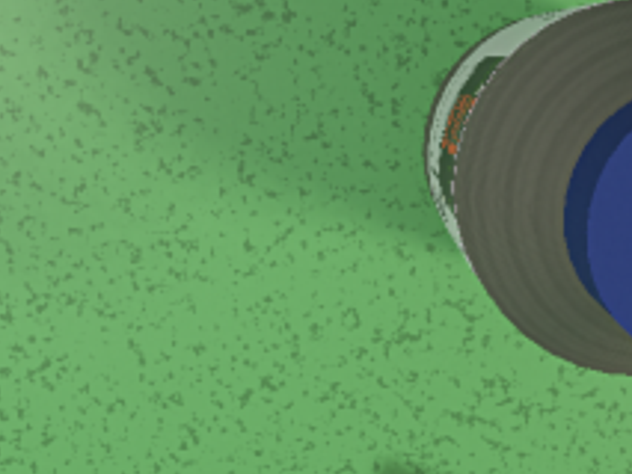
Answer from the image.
[INFO] depth to pixel 34,442: 0.233 m
[INFO] sensor-to-pixel 176,66 distance: 0.221 m
[INFO] depth at pixel 384,413: 0.231 m
[INFO] farther one between pixel 197,404 and pixel 499,235: pixel 197,404
